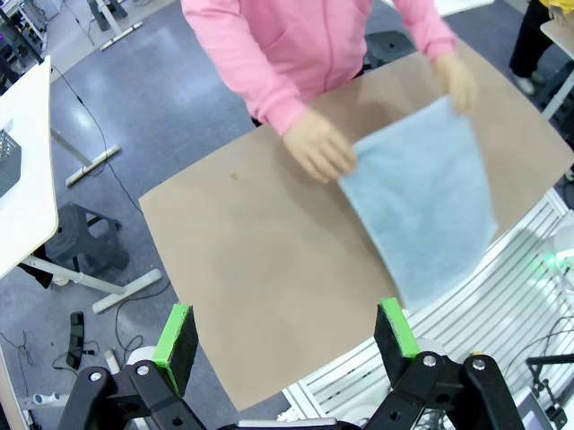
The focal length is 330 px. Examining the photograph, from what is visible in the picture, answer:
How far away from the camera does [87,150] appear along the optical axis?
2.10 metres

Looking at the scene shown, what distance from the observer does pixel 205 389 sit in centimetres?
145.6

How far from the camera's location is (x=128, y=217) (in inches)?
72.49

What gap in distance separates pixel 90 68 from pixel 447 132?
3229mm

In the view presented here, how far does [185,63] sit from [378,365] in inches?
96.84

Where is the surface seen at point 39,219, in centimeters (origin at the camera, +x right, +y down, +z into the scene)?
(-81.3, -0.5, 85.9)

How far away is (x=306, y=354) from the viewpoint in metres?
0.64

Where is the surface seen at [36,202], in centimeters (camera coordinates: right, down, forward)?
(-86.0, -6.4, 88.6)

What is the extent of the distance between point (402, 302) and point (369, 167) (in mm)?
314

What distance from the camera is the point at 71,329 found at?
1594 mm

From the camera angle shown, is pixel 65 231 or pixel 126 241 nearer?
pixel 65 231

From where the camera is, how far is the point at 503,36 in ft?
6.76

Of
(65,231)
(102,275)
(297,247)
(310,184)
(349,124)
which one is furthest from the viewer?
(102,275)

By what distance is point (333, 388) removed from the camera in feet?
2.40

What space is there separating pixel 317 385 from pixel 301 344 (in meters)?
0.18

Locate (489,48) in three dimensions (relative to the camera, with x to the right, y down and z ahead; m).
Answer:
(1.656, -1.409, 2.016)

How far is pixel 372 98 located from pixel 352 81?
86 millimetres

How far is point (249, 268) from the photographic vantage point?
2.375 ft

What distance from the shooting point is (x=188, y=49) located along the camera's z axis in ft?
7.69

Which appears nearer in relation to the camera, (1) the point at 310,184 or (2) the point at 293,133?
(2) the point at 293,133

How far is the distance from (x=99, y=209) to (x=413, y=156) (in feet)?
6.50

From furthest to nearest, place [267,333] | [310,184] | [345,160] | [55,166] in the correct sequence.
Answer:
[55,166], [310,184], [267,333], [345,160]

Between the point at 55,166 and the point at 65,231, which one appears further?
the point at 55,166
